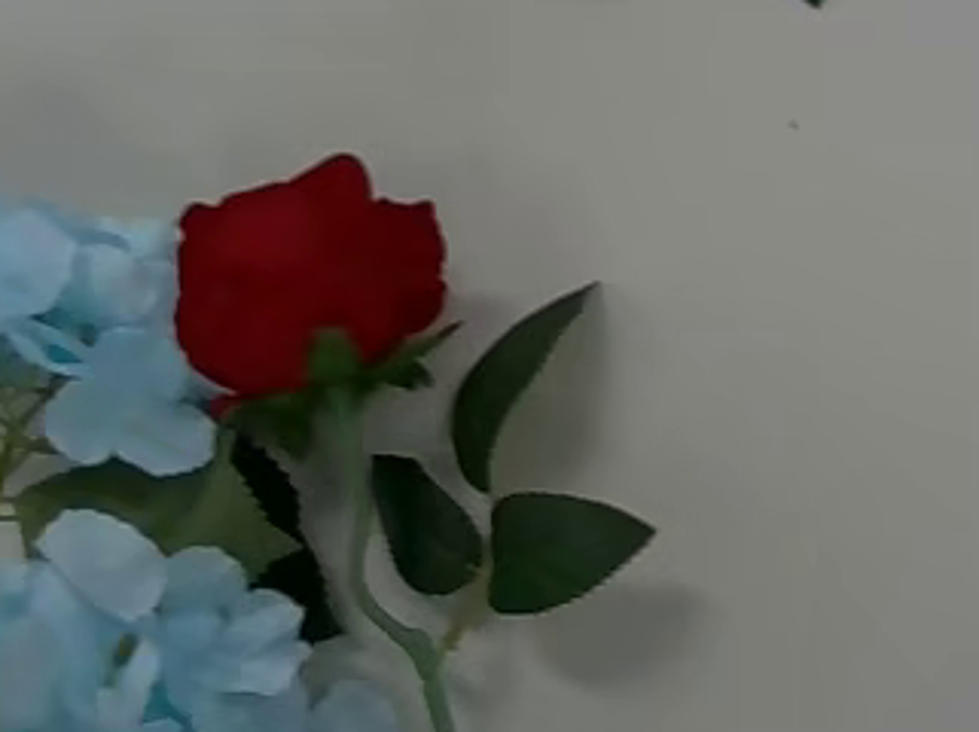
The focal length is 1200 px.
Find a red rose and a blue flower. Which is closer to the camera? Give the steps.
Red rose: at (251, 288), depth ~ 33.6 cm
Blue flower: at (154, 715), depth ~ 29.1 cm
Depths: 29.1 < 33.6
Answer: blue flower
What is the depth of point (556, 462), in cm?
35.7
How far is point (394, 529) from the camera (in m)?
0.36
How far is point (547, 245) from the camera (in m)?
0.37
